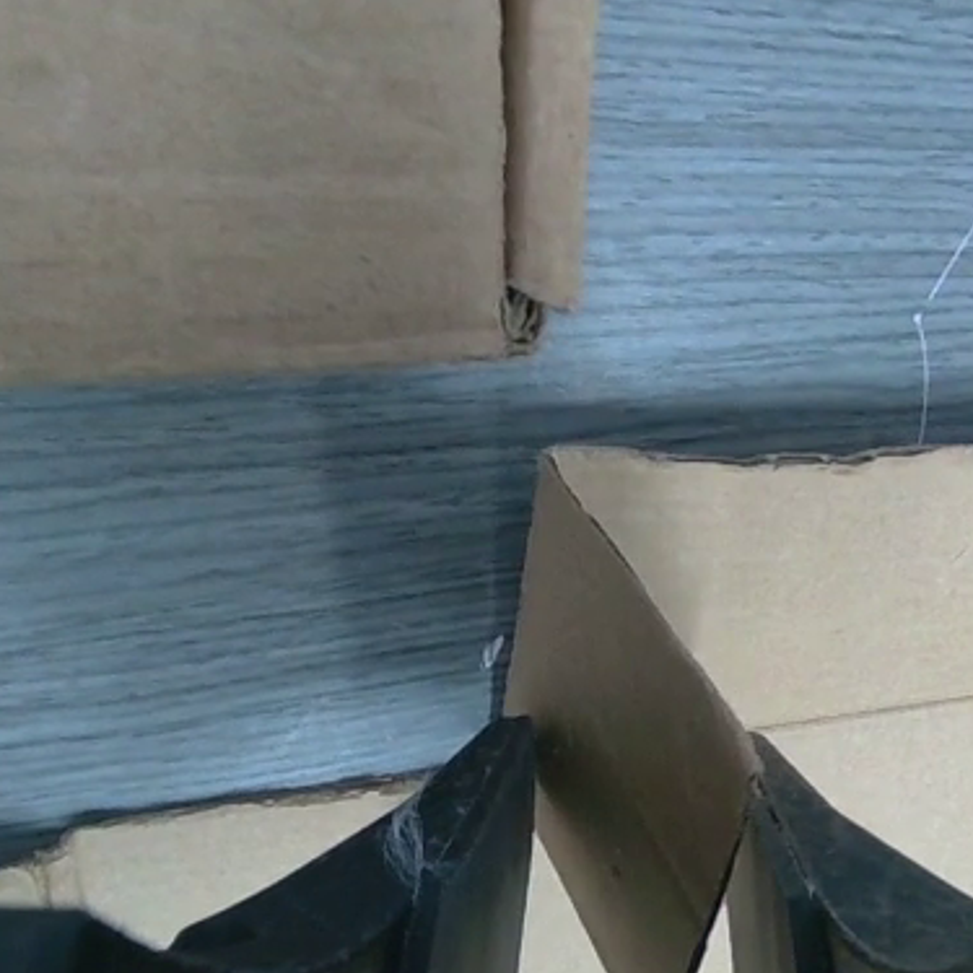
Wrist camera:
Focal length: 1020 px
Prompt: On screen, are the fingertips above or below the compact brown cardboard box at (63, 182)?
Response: below

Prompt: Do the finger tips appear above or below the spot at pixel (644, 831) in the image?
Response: above

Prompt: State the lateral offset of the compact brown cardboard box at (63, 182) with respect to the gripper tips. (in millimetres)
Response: left 33 millimetres

